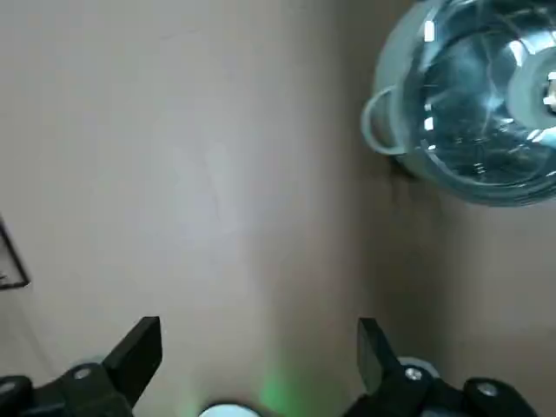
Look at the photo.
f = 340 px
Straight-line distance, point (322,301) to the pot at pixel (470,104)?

0.368 metres.

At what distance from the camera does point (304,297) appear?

0.574 metres.

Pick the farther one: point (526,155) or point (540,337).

Point (540,337).

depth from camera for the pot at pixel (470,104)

0.353 metres.

